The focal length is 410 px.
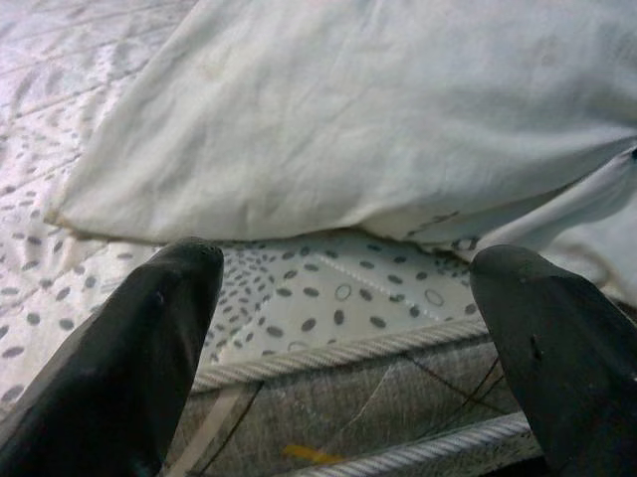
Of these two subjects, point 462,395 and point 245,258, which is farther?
point 245,258

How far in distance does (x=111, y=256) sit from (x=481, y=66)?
0.711 ft

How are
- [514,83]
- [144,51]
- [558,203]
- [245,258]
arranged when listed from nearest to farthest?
[514,83]
[558,203]
[245,258]
[144,51]

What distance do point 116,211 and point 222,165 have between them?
0.073m

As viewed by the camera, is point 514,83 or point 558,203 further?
point 558,203

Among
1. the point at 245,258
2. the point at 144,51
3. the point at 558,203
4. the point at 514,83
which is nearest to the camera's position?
the point at 514,83

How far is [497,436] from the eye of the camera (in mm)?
225

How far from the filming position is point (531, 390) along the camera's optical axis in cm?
7.8

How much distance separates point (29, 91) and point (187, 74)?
0.889 ft

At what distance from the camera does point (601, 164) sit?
0.187 m

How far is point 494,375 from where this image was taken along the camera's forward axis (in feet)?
0.682

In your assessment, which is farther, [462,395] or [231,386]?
[462,395]

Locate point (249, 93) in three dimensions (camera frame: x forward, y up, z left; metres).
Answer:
(0.208, 0.075, 0.037)

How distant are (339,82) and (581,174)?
12.0 cm

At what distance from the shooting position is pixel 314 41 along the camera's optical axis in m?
0.199

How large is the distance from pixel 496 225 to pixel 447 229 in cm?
2.3

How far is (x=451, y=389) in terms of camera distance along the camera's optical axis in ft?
0.669

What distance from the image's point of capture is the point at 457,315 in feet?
0.697

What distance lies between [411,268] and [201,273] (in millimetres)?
168

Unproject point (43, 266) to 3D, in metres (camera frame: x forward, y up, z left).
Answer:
(0.228, -0.015, 0.156)

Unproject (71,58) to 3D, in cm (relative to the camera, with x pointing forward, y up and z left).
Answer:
(45.6, 20.6, 28.2)

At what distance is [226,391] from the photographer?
183 millimetres

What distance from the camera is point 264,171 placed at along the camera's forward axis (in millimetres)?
214
